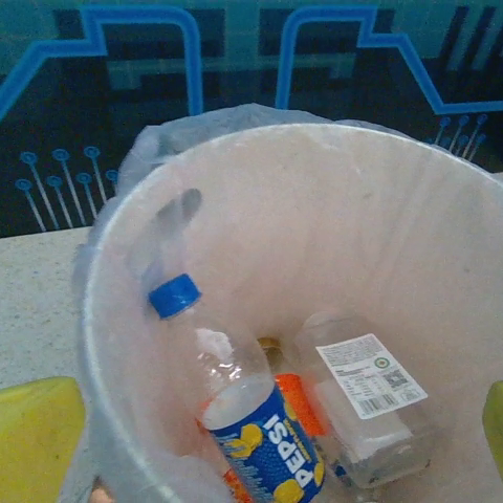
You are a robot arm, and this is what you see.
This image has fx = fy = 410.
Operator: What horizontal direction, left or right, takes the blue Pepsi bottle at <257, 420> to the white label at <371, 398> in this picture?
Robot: right
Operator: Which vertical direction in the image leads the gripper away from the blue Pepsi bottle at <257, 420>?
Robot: up
